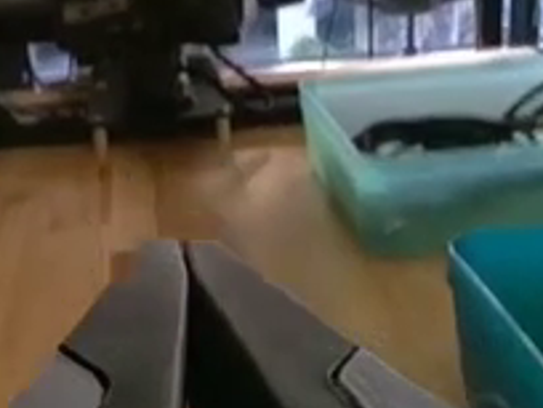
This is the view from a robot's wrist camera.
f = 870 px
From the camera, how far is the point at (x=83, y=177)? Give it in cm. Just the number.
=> 67.8
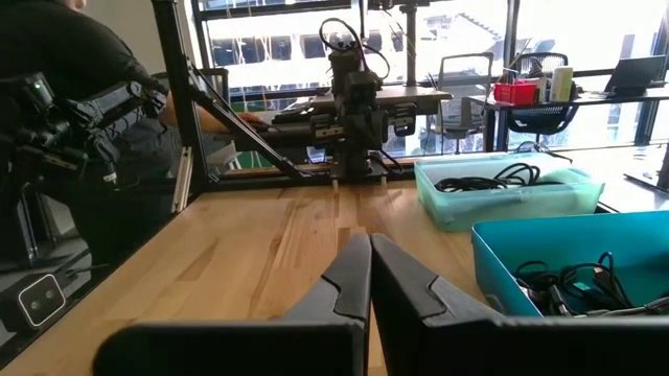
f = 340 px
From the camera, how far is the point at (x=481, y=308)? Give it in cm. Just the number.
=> 6.1
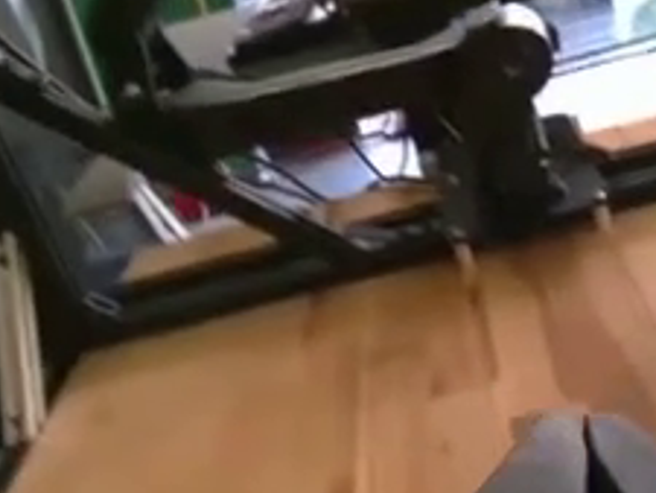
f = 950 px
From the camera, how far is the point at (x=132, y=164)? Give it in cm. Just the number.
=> 71.1
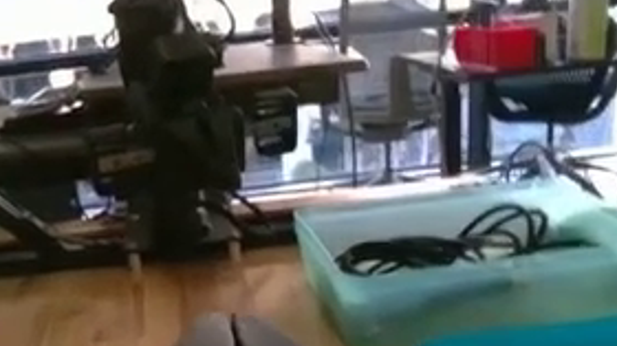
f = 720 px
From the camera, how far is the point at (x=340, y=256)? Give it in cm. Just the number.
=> 67.3
